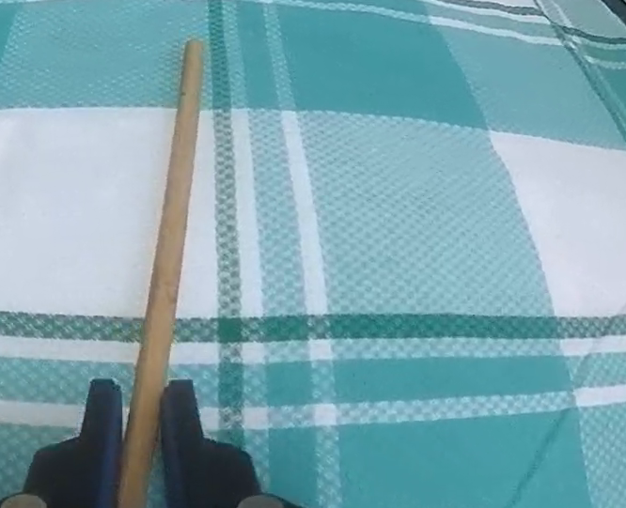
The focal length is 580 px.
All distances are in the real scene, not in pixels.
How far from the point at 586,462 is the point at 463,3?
213 mm

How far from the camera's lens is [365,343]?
5.70 inches

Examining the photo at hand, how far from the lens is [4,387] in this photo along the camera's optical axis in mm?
115

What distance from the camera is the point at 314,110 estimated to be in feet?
0.624

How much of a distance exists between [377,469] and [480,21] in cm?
21.3

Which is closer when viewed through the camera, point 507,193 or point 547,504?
point 547,504

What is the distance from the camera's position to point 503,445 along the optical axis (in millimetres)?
137

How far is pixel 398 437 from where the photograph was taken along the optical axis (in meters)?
0.133

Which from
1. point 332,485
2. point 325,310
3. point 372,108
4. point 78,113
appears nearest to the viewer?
point 332,485

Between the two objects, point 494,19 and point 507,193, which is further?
point 494,19

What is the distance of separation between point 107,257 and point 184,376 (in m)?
0.038

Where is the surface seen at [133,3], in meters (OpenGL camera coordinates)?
(-0.067, 0.102, -0.209)

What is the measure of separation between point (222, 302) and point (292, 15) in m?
0.136

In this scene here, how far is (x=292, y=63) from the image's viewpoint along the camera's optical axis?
203 millimetres

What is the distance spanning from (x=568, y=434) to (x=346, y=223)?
87 mm

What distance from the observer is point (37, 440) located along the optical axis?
11.1cm

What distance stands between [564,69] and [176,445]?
0.244 meters

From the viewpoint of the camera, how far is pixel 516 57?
24.2 cm

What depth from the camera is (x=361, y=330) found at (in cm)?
14.7

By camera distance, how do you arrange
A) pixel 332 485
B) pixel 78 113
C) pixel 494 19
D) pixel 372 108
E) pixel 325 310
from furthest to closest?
pixel 494 19
pixel 372 108
pixel 78 113
pixel 325 310
pixel 332 485

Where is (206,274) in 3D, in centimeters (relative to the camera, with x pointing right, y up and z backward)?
(-2.7, -0.5, -14.5)

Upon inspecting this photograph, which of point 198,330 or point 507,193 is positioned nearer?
point 198,330

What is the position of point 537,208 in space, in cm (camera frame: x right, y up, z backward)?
(7.8, 1.4, -18.8)
